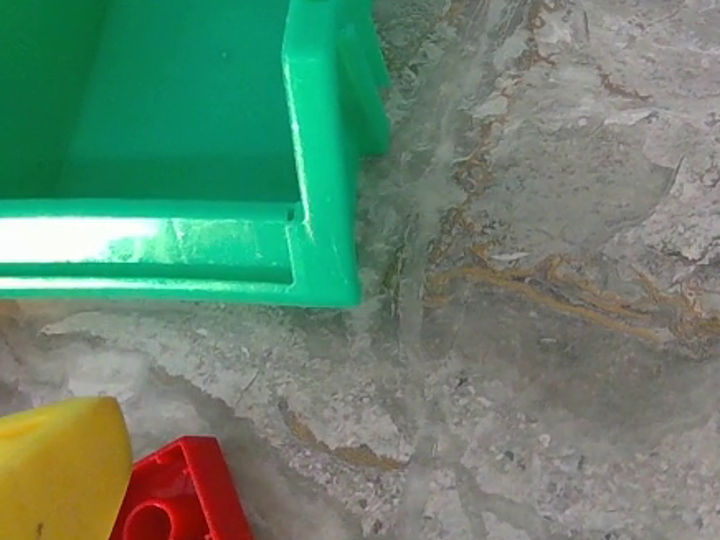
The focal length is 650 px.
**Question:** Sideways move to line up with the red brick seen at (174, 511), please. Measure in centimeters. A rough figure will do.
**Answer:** 6 centimeters to the left.

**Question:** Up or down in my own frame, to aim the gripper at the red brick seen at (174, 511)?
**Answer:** Down.

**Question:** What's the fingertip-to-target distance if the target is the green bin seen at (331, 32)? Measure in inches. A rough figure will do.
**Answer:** Around 3 inches.

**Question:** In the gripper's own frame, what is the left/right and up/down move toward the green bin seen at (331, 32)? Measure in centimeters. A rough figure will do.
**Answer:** 2 centimeters to the left, 4 centimeters up.

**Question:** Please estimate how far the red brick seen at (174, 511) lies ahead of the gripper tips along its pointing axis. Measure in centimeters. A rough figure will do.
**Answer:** Around 4 centimeters.

